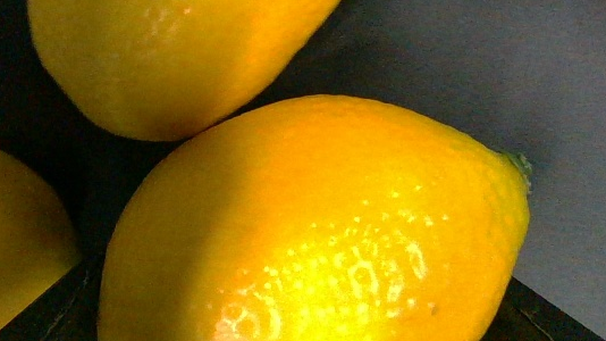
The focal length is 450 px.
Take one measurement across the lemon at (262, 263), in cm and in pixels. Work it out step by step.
Physical size ≈ 6.8 cm
Endpoints: (104, 263), (514, 263)
Size in pixels = 514 - 104 = 410 px
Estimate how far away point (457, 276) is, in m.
0.07
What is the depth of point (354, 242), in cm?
6.2
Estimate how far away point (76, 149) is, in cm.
13.4
